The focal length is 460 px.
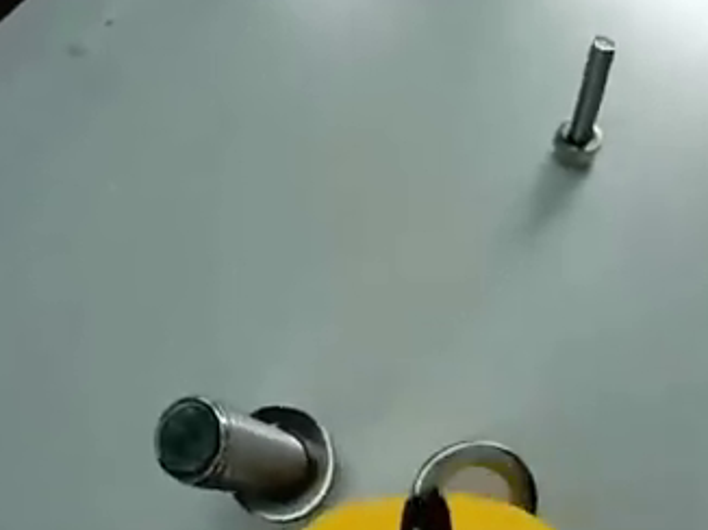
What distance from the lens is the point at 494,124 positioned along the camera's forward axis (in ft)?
0.642

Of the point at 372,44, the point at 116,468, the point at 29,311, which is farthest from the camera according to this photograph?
the point at 372,44

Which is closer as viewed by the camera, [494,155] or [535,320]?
[535,320]

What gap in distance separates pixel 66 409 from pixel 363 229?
15.5 cm

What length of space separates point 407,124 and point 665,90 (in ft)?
0.468

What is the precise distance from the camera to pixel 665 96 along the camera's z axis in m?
0.190

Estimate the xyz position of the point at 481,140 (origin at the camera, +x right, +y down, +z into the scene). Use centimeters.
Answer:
(5.5, -5.6, 19.2)

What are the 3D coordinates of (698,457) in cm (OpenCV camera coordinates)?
(11.4, 6.4, 11.2)

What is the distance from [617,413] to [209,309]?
15.6cm

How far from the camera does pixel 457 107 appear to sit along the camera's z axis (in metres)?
0.205

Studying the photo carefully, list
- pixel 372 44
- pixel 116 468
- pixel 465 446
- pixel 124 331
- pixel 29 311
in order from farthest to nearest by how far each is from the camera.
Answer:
pixel 372 44
pixel 29 311
pixel 124 331
pixel 116 468
pixel 465 446

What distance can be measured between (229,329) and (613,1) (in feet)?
1.012

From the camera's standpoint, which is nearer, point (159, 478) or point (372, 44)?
point (159, 478)

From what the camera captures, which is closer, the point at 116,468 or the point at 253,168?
the point at 116,468

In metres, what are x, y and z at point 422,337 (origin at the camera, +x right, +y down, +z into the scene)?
(0.023, 0.025, 0.154)

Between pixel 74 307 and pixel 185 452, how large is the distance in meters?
0.154

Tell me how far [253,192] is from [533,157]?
0.124m

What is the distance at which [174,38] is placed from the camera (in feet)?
1.001

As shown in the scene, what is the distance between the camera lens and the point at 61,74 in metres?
0.338

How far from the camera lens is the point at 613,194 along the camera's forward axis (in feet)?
0.546

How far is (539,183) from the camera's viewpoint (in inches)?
6.91

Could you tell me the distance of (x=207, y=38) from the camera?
0.952 feet

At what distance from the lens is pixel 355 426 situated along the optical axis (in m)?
0.144
